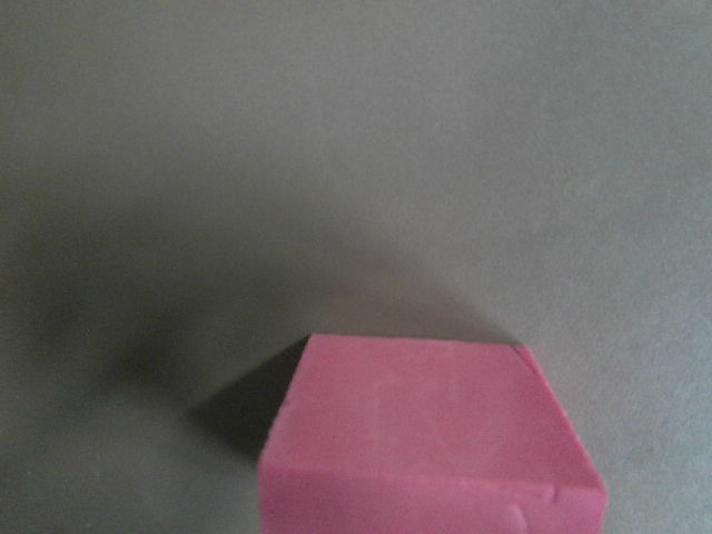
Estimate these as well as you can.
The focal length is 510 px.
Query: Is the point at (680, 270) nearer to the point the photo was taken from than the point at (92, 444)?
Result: yes
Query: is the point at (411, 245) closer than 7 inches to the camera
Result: yes
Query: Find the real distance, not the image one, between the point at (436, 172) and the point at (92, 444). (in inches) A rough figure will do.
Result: 5
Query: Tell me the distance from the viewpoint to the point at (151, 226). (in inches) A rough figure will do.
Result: 6
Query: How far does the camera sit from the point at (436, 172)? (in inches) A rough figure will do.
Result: 5
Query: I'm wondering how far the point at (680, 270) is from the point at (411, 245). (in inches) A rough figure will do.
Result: 3
